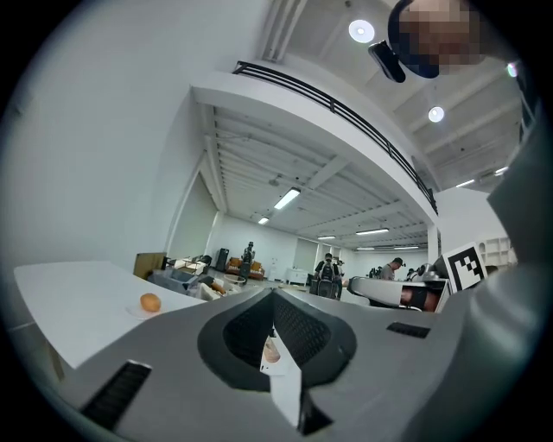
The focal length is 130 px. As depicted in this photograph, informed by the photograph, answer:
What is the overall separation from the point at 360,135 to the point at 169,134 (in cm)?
221.2

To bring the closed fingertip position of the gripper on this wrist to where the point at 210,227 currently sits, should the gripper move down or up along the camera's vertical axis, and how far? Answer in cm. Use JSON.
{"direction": "down", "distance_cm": 22.1}

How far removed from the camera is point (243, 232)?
6.022 meters

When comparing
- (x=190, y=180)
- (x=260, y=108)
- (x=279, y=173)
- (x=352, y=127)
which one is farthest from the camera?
(x=279, y=173)

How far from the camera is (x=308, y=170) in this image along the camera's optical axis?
2209mm

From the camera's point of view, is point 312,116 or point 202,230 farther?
point 202,230

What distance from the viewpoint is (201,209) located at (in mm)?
3250

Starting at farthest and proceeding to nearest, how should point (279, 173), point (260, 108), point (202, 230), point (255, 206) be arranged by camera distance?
point (255, 206), point (202, 230), point (279, 173), point (260, 108)

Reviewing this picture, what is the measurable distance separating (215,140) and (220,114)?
1.735 ft

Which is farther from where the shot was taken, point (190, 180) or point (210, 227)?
point (210, 227)

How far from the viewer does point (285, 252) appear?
629.2cm

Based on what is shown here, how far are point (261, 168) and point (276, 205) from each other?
43.38 inches

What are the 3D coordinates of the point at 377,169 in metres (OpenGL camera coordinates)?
(1.338, 0.677, -1.413)

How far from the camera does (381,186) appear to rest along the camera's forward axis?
2028mm

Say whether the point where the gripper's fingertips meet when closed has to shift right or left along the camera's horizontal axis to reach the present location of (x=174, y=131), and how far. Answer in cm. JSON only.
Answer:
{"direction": "left", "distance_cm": 102.8}

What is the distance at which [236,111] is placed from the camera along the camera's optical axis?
1.351 metres

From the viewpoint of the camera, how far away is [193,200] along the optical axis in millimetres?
2558

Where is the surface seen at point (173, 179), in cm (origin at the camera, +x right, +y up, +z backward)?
(-123.2, 48.6, -128.6)

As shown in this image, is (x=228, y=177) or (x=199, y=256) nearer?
(x=228, y=177)

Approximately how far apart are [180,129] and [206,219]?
3.357 metres

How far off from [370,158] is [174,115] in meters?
2.178

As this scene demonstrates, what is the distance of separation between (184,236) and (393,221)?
5.588m

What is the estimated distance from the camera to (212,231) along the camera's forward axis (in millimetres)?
5202

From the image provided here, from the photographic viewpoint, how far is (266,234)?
630.5 centimetres

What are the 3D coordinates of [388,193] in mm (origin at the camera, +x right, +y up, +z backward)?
(2265, 541, -2132)

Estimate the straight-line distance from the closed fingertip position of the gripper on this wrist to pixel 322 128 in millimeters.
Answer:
1508

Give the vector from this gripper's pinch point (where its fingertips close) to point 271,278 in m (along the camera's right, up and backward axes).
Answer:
(-0.222, -2.689, -5.734)
